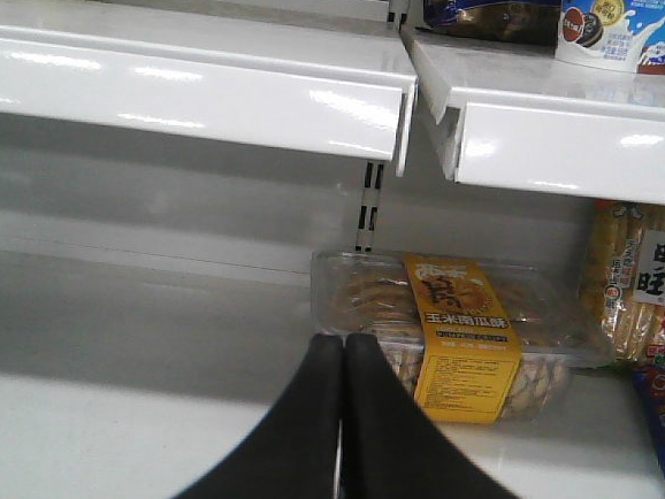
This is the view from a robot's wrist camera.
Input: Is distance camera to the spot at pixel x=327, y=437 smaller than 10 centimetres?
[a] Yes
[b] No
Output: a
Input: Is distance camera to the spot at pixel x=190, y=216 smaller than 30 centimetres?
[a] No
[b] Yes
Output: a
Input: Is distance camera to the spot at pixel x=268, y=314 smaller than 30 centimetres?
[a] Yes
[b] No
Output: b
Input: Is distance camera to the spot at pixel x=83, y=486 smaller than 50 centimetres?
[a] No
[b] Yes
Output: b
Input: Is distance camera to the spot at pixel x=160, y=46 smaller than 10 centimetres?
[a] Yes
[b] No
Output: b
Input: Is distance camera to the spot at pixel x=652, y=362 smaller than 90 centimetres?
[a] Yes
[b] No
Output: a
